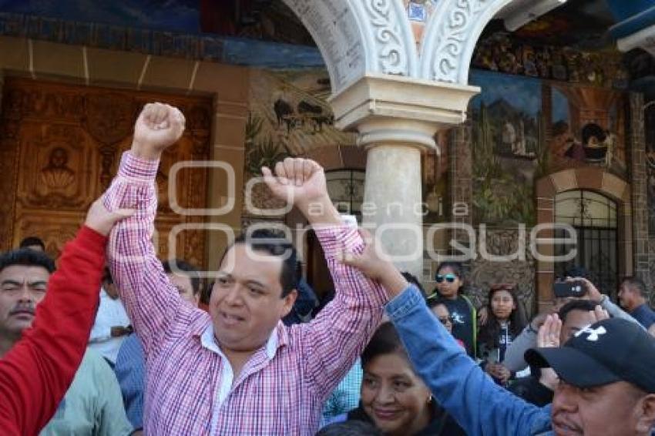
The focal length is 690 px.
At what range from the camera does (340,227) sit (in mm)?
1771

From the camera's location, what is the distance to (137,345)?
286cm

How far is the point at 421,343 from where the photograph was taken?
69.8 inches

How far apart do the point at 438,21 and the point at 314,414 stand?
15.2 ft

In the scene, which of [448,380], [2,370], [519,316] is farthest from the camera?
[519,316]

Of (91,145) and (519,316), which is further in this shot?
(91,145)

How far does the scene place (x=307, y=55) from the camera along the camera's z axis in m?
8.56

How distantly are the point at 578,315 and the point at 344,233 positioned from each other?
148 centimetres

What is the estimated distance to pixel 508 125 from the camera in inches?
372

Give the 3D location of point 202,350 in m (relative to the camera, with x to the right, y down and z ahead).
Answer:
(-0.32, 0.34, 1.76)

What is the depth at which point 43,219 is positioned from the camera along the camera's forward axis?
25.1 feet

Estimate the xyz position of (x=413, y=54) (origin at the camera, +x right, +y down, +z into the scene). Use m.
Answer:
(0.69, -1.32, 5.56)

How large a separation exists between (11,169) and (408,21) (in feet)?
15.4

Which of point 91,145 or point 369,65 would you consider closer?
point 369,65

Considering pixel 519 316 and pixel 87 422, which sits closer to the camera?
pixel 87 422

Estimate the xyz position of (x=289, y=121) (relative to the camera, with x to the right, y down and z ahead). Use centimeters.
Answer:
(-47, -119, 846)

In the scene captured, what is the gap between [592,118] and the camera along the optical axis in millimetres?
9797

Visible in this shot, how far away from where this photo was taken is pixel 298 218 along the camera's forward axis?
8383mm

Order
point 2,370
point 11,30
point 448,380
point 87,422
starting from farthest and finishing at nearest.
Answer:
point 11,30, point 87,422, point 448,380, point 2,370

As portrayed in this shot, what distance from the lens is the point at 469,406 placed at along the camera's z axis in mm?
1748

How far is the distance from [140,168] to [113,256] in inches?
9.1

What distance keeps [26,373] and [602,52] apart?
9958 mm

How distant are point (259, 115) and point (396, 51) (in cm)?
311
